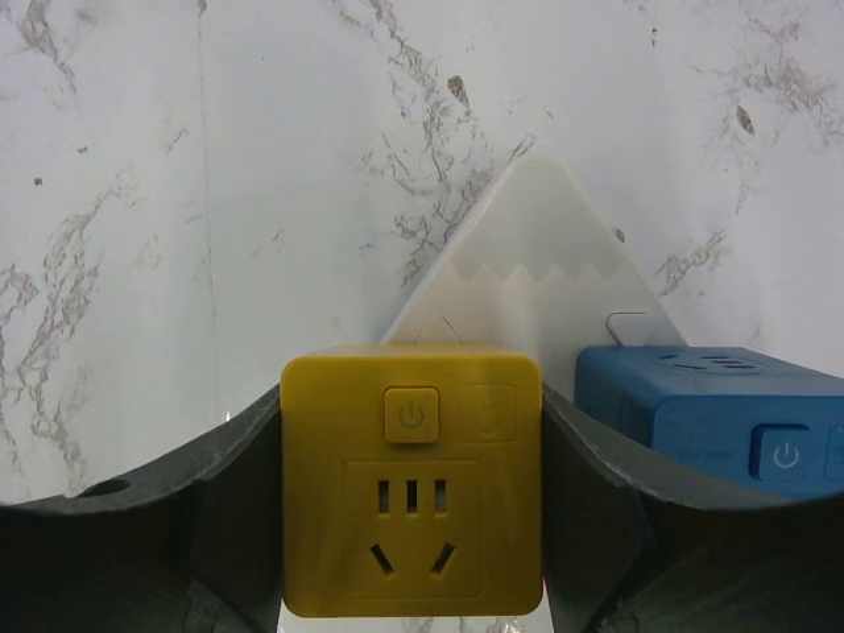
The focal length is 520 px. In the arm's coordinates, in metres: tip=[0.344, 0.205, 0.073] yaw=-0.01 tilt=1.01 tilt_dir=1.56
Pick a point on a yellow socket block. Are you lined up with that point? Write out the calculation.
Yellow socket block: pixel (412, 442)
Going straight down, the gripper lands at: (412, 389)
Offset right in the image ≈ 0.000 m
Offset up in the image ≈ -0.012 m
Image right, in the arm's axes = (cos(yaw), sin(yaw)) = (cos(-0.01), sin(-0.01)) = (1.000, -0.010)
Image up, in the arm's axes = (-sin(yaw), cos(yaw)) = (0.010, 1.000)
Move = offset right × image right + offset up × image up = 0.000 × (1.000, -0.010) + (-0.012) × (0.010, 1.000) = (0.000, -0.012) m
New position = tip + move = (0.344, 0.205) + (0.000, -0.012) = (0.344, 0.193) m
Distance to move = √(0.000² + (-0.012)²) = 0.012 m
Lined up (within 0.02 m)? 0.012 < 0.02, so yes
